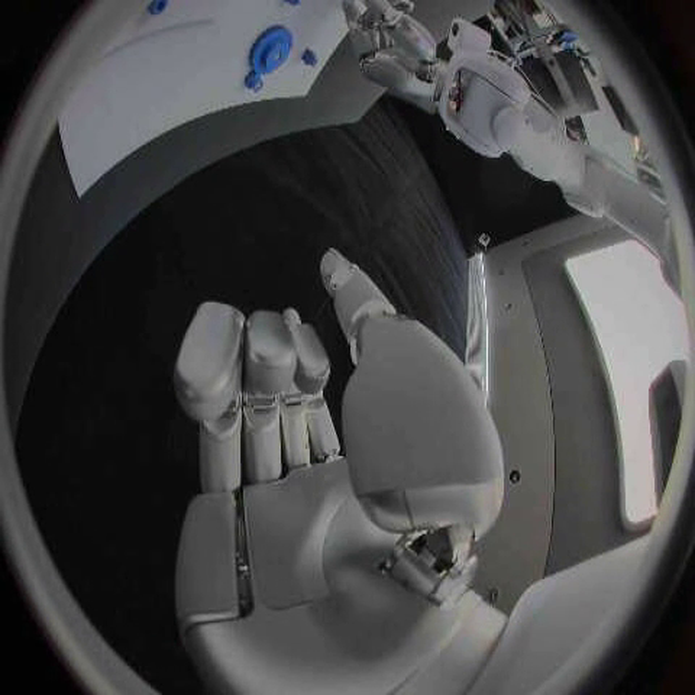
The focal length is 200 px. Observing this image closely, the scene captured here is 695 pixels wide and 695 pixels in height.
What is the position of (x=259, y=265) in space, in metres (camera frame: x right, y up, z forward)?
(-0.267, 0.213, 0.586)

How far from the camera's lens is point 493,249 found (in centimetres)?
246.7

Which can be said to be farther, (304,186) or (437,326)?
(437,326)

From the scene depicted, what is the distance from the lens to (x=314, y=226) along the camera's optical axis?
0.758 meters

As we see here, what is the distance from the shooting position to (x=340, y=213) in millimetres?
868

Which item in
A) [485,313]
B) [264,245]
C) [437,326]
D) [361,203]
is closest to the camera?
[264,245]

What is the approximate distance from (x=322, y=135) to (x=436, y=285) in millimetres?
1263

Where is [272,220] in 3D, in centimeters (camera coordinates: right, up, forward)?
(-24.9, 36.6, 62.7)

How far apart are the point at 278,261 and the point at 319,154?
588 mm

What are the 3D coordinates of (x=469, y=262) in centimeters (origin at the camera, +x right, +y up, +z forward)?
(207.0, 109.6, 266.5)

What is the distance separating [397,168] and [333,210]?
3.393 ft

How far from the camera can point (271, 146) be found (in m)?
0.637

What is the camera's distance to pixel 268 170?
0.623 m

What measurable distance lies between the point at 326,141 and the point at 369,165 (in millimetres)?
372

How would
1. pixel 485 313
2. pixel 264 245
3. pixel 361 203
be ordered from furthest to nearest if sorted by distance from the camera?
pixel 485 313 > pixel 361 203 > pixel 264 245

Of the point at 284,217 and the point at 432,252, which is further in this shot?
the point at 432,252

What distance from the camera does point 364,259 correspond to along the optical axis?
94.1 cm

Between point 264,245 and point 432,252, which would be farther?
point 432,252

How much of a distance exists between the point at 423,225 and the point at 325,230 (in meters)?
1.185

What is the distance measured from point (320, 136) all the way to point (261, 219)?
0.636 m

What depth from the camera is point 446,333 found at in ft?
5.129

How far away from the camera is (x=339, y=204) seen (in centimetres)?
86.7

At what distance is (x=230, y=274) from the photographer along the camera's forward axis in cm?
51.8
